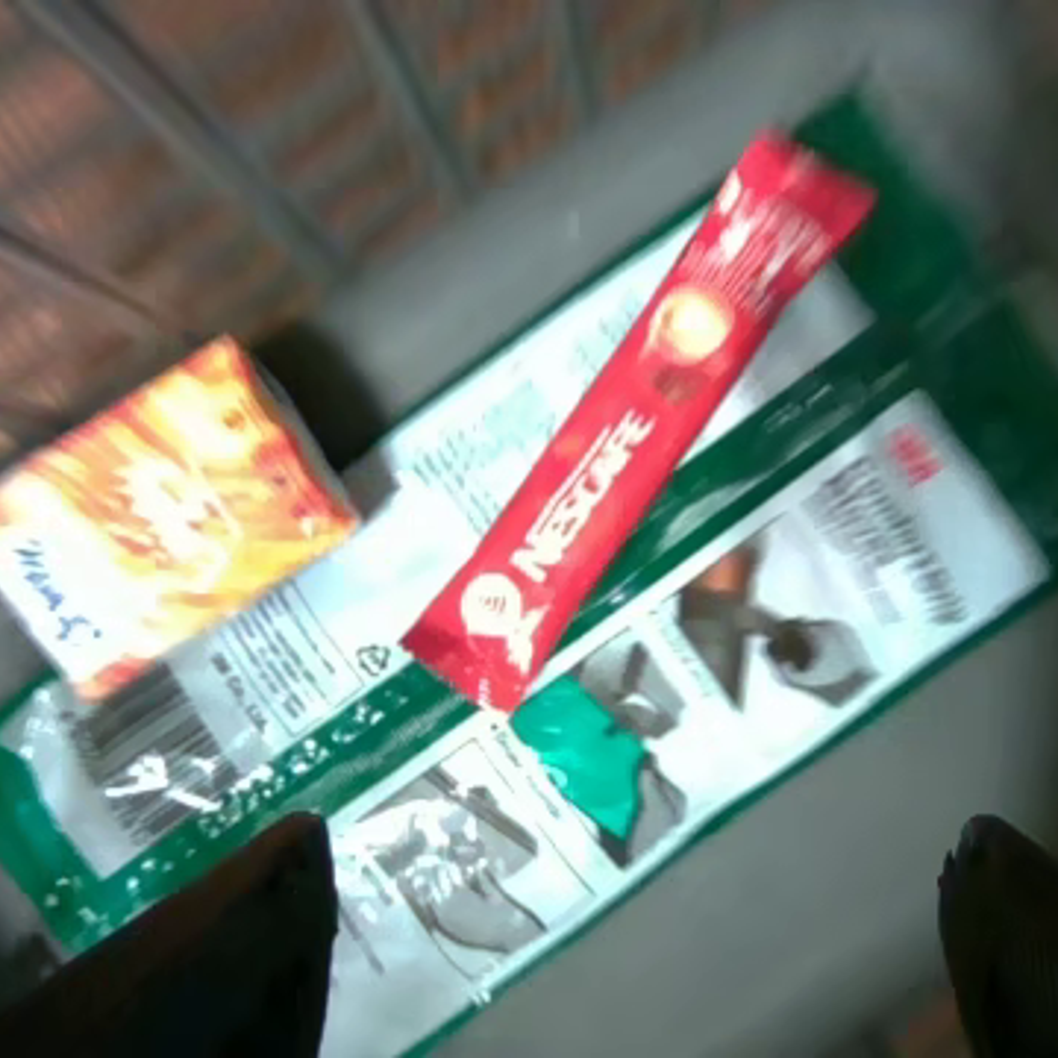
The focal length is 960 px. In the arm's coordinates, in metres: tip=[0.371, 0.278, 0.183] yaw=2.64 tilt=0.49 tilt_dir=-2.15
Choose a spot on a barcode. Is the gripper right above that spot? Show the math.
Barcode: at (160, 765)
Spot straight below the gripper: (604, 683)
Offset right in the picture ~ -0.110 m
Offset up in the picture ~ -0.022 m
Picture right, in the arm's axes = (cos(yaw), sin(yaw)) = (cos(2.64), sin(2.64)) = (-0.877, 0.481)
Picture up, in the arm's axes = (-sin(yaw), cos(yaw)) = (-0.481, -0.877)
Move = offset right * picture right + offset up * picture up = -0.110 * (-0.877, 0.481) + (-0.022) * (-0.481, -0.877) = (0.107, -0.034) m
New position = tip + move = (0.371, 0.278) + (0.107, -0.034) = (0.478, 0.244) m
Length of the move = sqrt(0.107**2 + (-0.034)**2) = 0.112 m
Lined up (within 0.02 m)? 0.112 >= 0.02, so no
